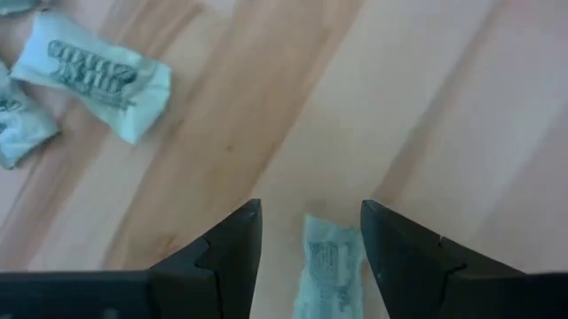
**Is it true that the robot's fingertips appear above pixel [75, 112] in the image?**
No.

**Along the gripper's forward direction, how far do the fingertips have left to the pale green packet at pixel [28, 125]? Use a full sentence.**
Projected onto the approach axis, the distance from the fingertips to the pale green packet at pixel [28, 125] comes to 1.9 centimeters.

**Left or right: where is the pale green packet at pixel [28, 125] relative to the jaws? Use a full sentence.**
For alignment with the pale green packet at pixel [28, 125], the direction of travel is left.

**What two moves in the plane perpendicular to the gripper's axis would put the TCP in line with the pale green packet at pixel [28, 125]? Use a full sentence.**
To line the gripper up with the pale green packet at pixel [28, 125] in its own frame, it should move 11.7 centimeters to the left and 2.9 centimeters up.

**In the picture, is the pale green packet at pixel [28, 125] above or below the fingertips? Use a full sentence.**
The pale green packet at pixel [28, 125] appears above the fingertips in the picture.

